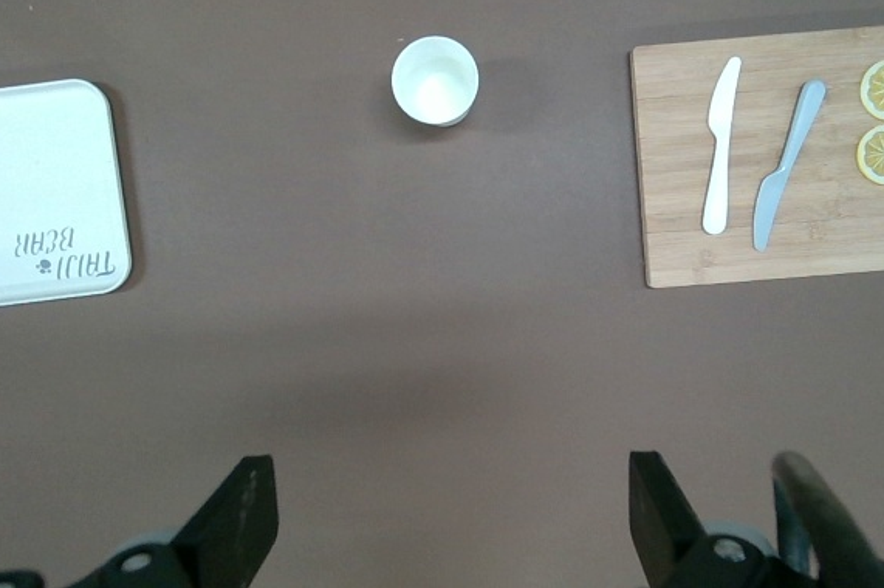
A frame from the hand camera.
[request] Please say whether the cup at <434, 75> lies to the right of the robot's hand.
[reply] No.
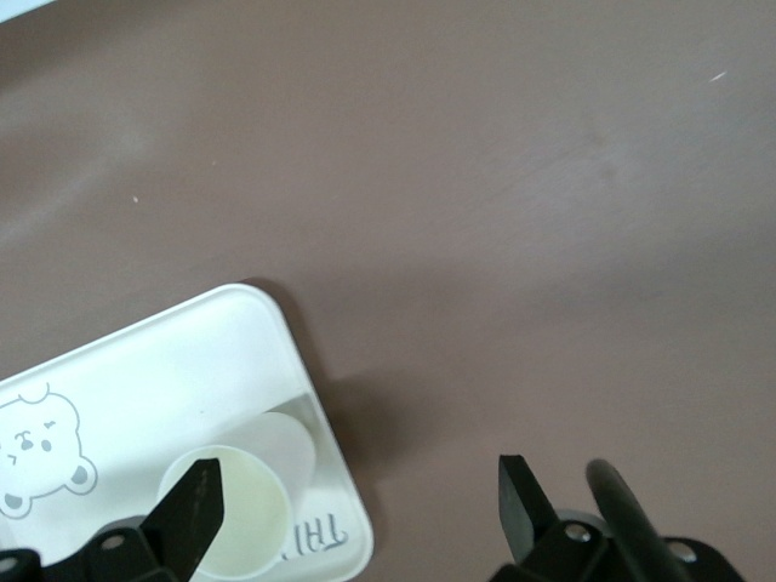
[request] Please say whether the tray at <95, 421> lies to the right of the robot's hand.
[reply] No.
